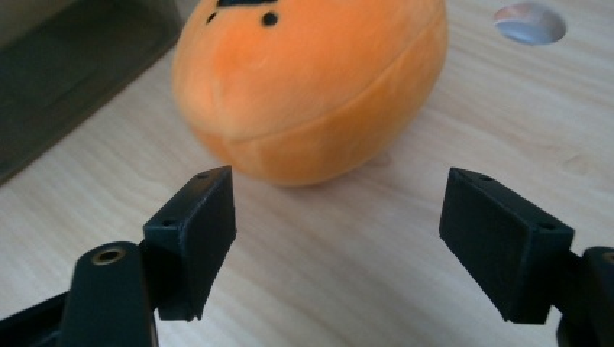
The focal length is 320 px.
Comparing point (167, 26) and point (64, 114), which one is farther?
point (167, 26)

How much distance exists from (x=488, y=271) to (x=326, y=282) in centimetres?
9.0

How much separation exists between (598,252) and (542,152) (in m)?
0.15

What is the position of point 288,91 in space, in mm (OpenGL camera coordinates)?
(-6, 32, -122)

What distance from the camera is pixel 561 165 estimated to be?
0.591 feet

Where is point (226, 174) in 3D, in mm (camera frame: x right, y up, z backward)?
(-24, 0, -96)

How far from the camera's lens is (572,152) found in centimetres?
18.3

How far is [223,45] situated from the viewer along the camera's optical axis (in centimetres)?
12.6

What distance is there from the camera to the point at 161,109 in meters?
0.22

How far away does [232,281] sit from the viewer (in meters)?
0.16

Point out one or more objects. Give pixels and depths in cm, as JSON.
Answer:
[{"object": "orange plush toy", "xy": [312, 80], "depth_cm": 12.1}]

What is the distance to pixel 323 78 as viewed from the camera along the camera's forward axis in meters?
0.12

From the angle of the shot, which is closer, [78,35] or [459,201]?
[459,201]

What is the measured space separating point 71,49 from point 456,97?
0.29 metres

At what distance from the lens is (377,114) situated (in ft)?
0.44

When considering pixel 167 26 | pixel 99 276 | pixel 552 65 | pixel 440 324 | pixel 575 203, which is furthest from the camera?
pixel 167 26

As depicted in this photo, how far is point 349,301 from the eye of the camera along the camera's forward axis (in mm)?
153

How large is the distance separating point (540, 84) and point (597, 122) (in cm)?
3.9
